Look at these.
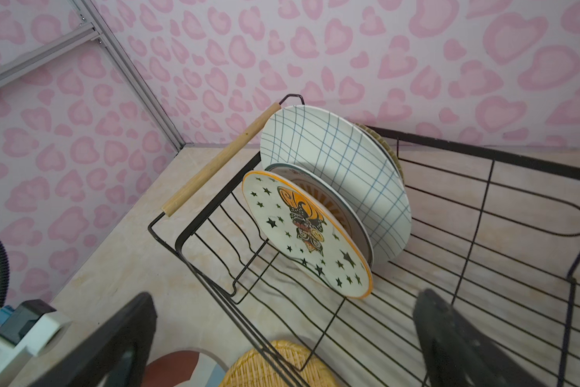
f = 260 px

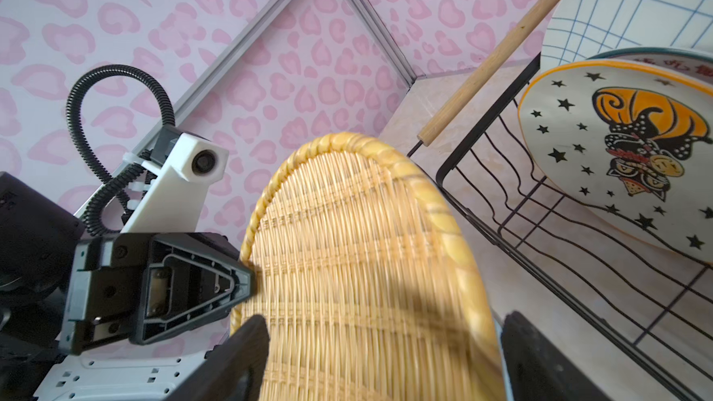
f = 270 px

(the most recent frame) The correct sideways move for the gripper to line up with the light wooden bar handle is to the right.
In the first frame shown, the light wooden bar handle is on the left.
